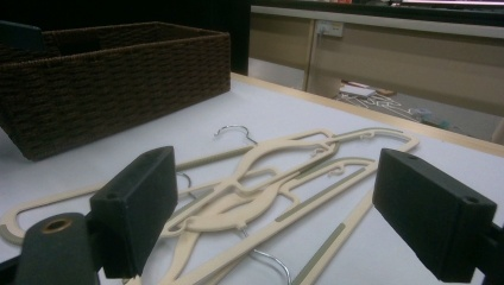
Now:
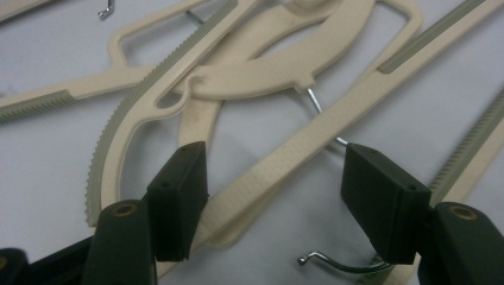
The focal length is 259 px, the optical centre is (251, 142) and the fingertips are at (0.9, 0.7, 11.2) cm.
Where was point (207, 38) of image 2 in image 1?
[196, 204]
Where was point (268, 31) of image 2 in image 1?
[226, 203]
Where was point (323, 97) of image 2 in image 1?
[250, 233]
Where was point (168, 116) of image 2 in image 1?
[172, 237]
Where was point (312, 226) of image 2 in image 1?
out of view
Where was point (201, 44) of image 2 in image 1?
[193, 206]
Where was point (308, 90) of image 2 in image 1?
[243, 230]
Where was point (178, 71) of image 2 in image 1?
[181, 217]
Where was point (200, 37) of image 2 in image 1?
[193, 204]
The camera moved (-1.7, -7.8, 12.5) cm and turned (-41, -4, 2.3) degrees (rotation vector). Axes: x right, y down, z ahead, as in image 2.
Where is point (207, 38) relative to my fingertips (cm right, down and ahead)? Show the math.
Match in image 1: (196, 204)
Lens distortion: small
Without the rotation = (196, 204) rotated by (41, 4, -2.3) degrees = (210, 10)
Shift in y = 10 - 38 = -28 px
Pixels from centre = 10 - 142 = -132 px
Depth = (focal length · move down - pixels from centre · move ahead) / shift = (259 · (-7.8) - (-132) · 12.5) / (-28) = (-2020.2 - (-1650)) / (-28) = -370.2 / (-28) = 13.2 cm
Right of the camera = (x - centre x) · depth / focal length = (207 - 251) · 13.2 / 259 = -2.2 cm
Down from the camera = (y - centre y) · depth / focal length = (38 - 142) · 13.2 / 259 = -5.3 cm
Offset = (right, down, depth) - fingertips = (-2.2, -5.3, 13.2) - (0.9, 0.7, 11.2) = (-3.1, -6.0, 2.0) cm
Between the fingers? no
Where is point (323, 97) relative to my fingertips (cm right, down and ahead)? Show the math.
Match in image 1: (250, 233)
Lens distortion: small
Without the rotation = (250, 233) rotated by (41, 4, -2.3) degrees = (269, 39)
Shift in y = 39 - 97 = -58 px
Pixels from centre = 39 - 142 = -103 px
Depth = (focal length · move down - pixels from centre · move ahead) / shift = (259 · (-7.8) - (-103) · 12.5) / (-58) = (-2020.2 - (-1287.5)) / (-58) = -732.7 / (-58) = 12.6 cm
Right of the camera = (x - centre x) · depth / focal length = (323 - 251) · 12.6 / 259 = 3.5 cm
Down from the camera = (y - centre y) · depth / focal length = (97 - 142) · 12.6 / 259 = -2.2 cm
Offset = (right, down, depth) - fingertips = (3.5, -2.2, 12.6) - (0.9, 0.7, 11.2) = (2.6, -2.9, 1.4) cm
Between the fingers? no
